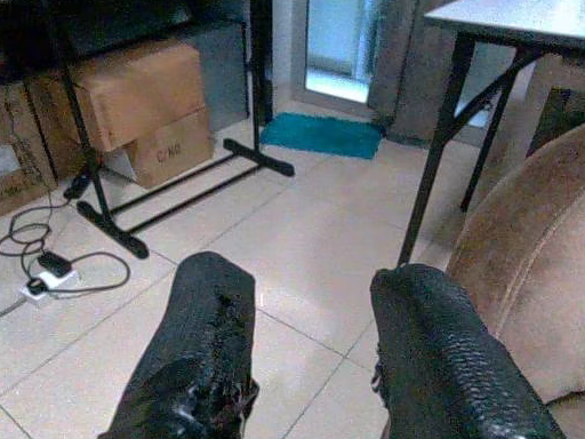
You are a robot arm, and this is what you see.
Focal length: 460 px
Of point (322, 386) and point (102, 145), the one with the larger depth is point (102, 145).
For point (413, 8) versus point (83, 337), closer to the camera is point (83, 337).
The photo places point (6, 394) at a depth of 0.981 meters.
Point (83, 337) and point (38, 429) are 0.233 meters apart.
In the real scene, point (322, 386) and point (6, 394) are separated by 0.694 meters, point to point.
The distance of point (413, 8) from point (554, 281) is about 1.336 meters.
